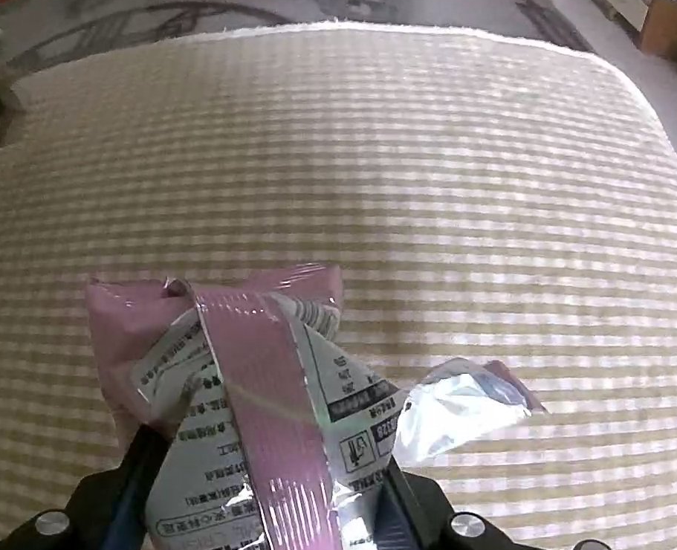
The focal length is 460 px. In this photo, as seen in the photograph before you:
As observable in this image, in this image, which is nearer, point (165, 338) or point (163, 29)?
point (165, 338)

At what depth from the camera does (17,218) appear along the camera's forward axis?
0.23 m

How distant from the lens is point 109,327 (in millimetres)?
101

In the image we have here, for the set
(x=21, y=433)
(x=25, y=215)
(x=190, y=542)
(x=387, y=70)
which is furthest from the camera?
(x=387, y=70)

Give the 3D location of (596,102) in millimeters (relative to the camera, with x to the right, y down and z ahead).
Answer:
(196, -130, 283)

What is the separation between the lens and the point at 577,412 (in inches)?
6.80

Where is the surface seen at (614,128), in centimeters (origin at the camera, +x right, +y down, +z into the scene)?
(19.8, -10.6, 26.8)

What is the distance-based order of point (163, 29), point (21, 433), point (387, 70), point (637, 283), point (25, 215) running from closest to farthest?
point (21, 433)
point (637, 283)
point (25, 215)
point (387, 70)
point (163, 29)

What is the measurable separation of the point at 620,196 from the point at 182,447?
0.27 m

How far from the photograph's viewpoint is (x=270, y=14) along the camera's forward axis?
34.6cm

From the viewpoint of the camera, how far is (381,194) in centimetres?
23.1

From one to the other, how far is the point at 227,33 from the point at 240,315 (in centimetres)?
31.4

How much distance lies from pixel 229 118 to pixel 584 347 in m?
0.23

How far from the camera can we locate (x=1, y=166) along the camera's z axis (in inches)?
10.25

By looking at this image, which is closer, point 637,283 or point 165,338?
point 165,338

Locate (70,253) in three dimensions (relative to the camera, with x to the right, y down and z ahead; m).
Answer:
(-0.143, -0.014, 0.216)

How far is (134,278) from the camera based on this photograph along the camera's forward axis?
0.21m

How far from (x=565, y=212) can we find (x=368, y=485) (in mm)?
197

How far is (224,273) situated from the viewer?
20.7 cm

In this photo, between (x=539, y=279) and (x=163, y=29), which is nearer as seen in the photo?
(x=539, y=279)

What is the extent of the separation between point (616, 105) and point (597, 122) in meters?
0.04

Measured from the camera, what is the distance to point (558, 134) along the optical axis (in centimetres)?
26.0

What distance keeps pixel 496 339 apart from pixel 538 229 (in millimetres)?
70
